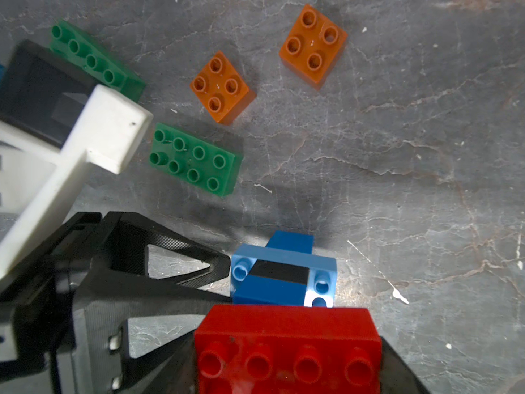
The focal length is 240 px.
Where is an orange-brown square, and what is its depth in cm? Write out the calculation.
Location: (310, 51)
Edge pixels: (289, 33), (336, 61)
Size in pixels = √((336 − 289)² + (61 − 33)²) = 55 px
Physical size ≈ 3.4 cm
Depth = focal length × physical size / size in pixels = 240 × 3.4 / 55 = 14.8 cm
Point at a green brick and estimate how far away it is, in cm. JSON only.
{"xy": [72, 44], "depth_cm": 17.4}
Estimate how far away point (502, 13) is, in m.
0.149
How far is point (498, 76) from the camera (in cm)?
15.6
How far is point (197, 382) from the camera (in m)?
0.087
